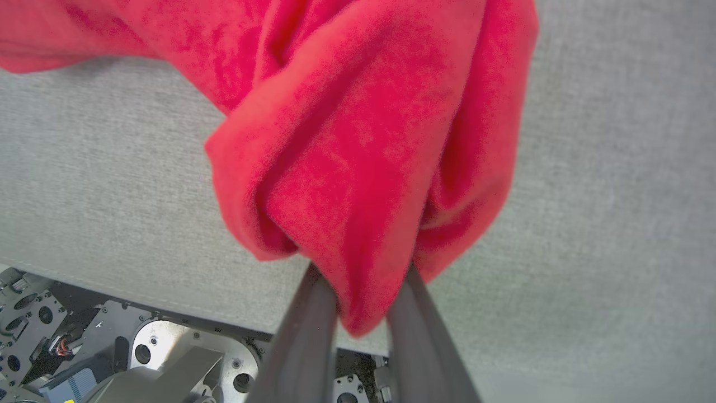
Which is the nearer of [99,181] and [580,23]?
[580,23]

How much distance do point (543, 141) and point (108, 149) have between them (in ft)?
0.60

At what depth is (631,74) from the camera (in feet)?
0.32

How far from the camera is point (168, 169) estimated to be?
0.379ft

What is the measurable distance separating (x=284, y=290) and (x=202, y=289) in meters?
0.04

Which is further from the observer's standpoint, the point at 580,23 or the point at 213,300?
the point at 213,300

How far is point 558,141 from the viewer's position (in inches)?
4.02

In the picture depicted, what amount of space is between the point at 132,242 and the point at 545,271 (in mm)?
186

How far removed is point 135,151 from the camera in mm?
116

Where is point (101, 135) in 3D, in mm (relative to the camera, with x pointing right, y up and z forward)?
(-113, 28, 117)

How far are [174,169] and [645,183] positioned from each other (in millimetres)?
192

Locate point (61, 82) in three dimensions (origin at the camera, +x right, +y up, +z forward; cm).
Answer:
(-13.3, 5.2, 11.5)

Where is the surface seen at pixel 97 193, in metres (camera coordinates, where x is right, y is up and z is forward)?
(-0.120, 0.002, 0.121)

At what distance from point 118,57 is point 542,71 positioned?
171 millimetres

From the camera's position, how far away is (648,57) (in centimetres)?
9.6

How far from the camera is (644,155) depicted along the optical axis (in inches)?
3.93

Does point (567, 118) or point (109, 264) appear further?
point (109, 264)

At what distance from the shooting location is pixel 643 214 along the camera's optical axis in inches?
4.02

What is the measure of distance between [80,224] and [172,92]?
0.268ft

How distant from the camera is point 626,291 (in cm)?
11.0

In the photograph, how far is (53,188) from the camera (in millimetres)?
124
